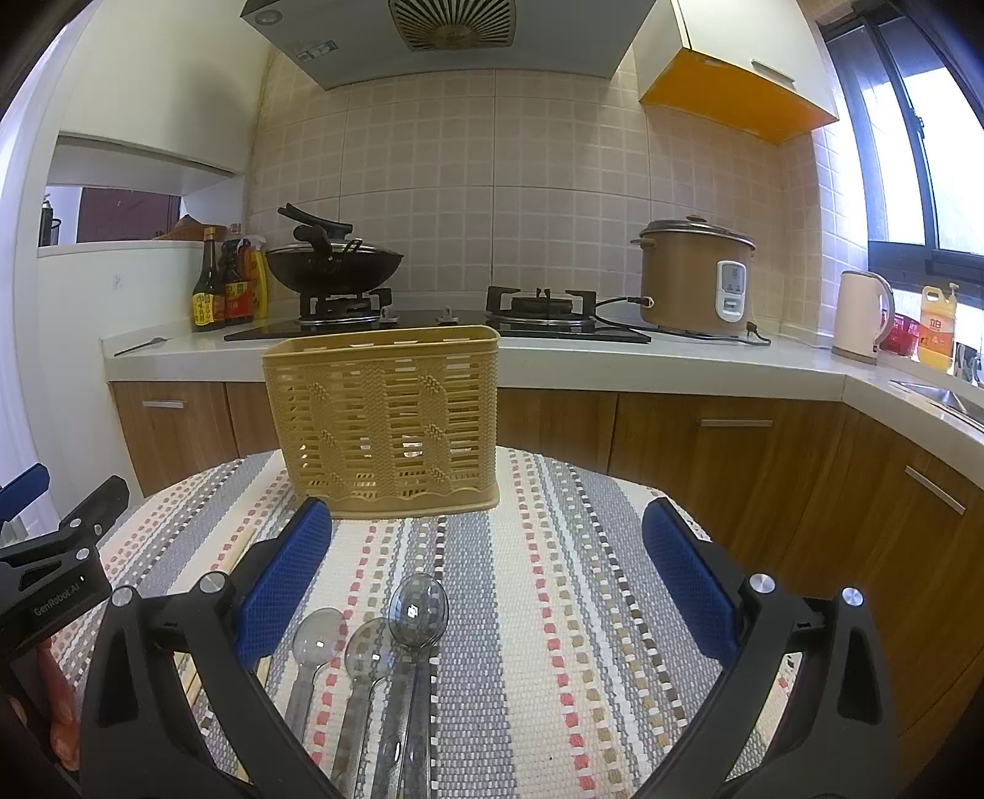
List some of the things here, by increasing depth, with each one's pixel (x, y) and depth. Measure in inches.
1. metal spoon: [371, 652]; 7.0 in
2. metal spoon: [319, 638]; 7.1 in
3. tan plastic basket: [398, 423]; 11.0 in
4. black wok: [322, 262]; 24.3 in
5. brown rice cooker: [695, 271]; 25.6 in
6. black gas stove: [513, 312]; 28.8 in
7. yellow bottle: [260, 267]; 38.1 in

